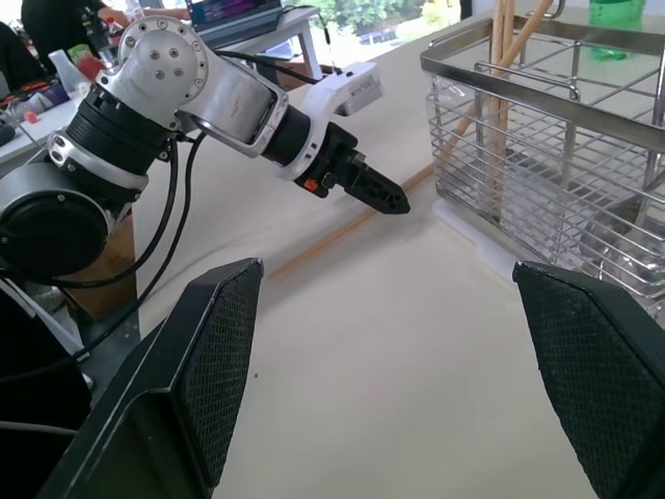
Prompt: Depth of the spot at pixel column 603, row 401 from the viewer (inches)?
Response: 2.6 in.

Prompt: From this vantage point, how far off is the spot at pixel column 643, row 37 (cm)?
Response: 22.7 cm.

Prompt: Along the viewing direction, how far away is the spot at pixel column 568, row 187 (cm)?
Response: 23.3 cm.

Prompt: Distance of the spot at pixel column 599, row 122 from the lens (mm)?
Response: 193 mm.

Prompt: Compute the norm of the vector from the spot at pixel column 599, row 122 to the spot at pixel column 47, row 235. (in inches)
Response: 12.6 in.

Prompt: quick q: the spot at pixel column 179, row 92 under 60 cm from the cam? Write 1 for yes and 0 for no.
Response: 1

